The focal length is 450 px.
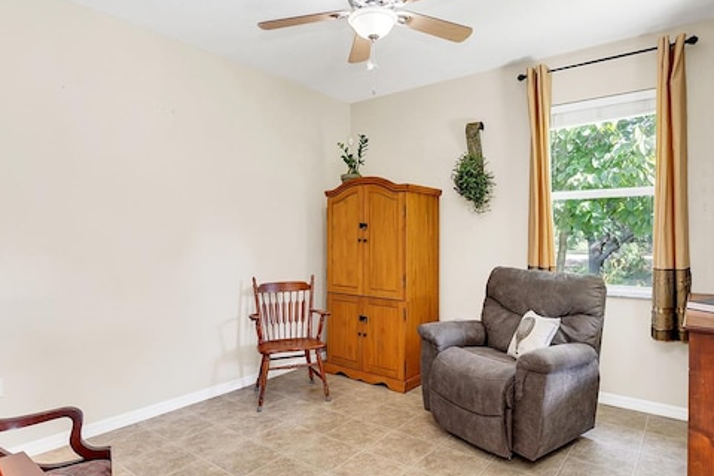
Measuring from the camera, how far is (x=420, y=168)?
4.38 metres

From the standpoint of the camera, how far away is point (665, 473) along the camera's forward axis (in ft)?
7.75

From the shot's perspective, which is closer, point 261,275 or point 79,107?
point 79,107

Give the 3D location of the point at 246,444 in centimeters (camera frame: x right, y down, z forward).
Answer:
(-67, 125, 280)

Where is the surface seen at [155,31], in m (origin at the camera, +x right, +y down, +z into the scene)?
(-1.43, -1.47, 3.25)

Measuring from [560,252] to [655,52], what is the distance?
1.59m

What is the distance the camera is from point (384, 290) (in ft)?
12.6

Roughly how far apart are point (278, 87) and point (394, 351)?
255 centimetres

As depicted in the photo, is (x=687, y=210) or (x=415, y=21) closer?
(x=415, y=21)

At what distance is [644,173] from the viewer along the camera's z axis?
329cm

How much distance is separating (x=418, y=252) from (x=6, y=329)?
2.82 metres

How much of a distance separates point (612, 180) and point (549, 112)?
0.71 meters

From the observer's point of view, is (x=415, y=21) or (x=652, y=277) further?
(x=652, y=277)

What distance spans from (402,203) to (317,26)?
58.2 inches

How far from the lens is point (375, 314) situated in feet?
12.7

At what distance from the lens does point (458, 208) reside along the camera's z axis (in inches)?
162

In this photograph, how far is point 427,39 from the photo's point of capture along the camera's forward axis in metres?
3.30

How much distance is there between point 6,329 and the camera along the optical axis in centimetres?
261

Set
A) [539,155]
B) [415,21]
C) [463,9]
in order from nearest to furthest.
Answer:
[415,21], [463,9], [539,155]

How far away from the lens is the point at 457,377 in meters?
2.68

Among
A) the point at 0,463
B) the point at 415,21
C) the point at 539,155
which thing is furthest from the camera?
the point at 539,155

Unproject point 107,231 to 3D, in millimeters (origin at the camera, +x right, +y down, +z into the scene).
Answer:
(-1628, -45, 3024)

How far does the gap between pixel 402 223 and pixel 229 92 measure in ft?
5.83
